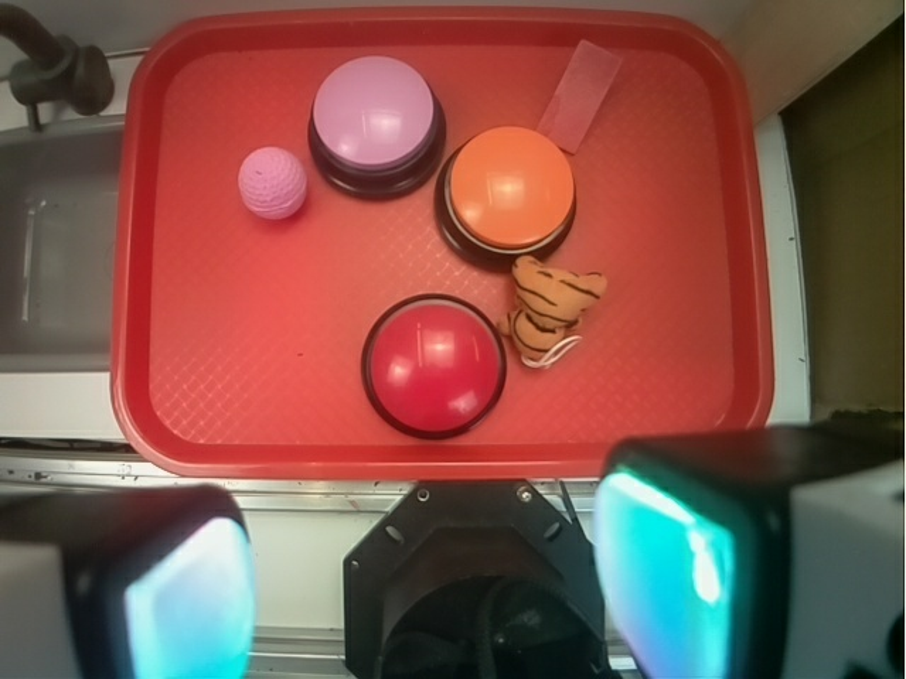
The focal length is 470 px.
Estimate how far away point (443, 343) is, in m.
0.262
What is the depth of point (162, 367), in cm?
28.7
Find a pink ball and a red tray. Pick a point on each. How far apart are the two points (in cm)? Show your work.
Pink ball: pixel (272, 184), depth ≈ 26.5 cm
Red tray: pixel (169, 382), depth ≈ 28.7 cm
Offset across the image ≈ 13.7 cm
Depth offset = 28.7 − 26.5 = 2.2 cm
Total distance = √(offset across the image² + depth offset²) = √(13.7² + 2.2²) = 13.9 cm
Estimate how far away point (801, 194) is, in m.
0.311
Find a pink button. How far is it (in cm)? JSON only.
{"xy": [375, 119], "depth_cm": 26.3}
